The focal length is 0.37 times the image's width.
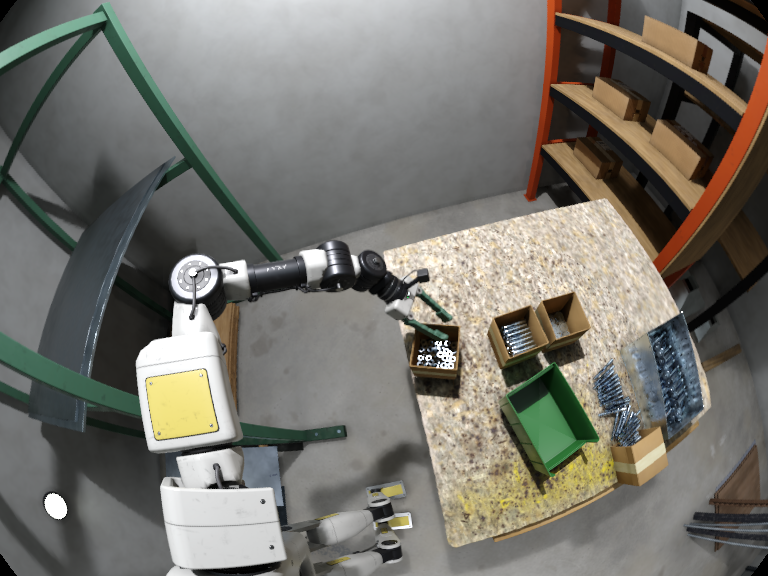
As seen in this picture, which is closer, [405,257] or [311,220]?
[405,257]

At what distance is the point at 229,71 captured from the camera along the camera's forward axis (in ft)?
3.402

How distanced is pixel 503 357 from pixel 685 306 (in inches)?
81.70

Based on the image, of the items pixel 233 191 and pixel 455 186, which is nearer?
pixel 233 191

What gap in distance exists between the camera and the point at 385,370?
171.2 centimetres

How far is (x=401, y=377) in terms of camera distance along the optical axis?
5.478 feet

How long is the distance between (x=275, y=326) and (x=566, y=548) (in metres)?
2.547

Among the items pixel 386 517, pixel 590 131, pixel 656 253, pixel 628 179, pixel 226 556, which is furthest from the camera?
pixel 590 131

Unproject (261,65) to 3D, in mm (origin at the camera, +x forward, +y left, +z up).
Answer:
(1070, 654, 1188)

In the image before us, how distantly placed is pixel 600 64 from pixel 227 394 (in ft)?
8.760

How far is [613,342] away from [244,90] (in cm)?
201.9

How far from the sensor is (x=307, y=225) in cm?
217.2

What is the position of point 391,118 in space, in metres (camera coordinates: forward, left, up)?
(1.530, -0.047, 1.052)

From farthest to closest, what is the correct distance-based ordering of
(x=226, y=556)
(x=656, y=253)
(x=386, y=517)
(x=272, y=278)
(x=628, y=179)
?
(x=628, y=179) > (x=656, y=253) > (x=386, y=517) > (x=272, y=278) > (x=226, y=556)

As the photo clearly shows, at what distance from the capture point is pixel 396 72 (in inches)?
49.96

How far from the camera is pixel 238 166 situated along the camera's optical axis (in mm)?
1572

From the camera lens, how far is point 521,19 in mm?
964

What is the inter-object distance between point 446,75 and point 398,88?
12.02 inches

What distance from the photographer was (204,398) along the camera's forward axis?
0.318m

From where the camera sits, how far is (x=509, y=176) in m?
2.070

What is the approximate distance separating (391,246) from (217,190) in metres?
1.335

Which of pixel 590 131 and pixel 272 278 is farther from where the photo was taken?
pixel 590 131

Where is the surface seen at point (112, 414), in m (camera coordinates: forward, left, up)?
(1.324, 2.165, -1.009)
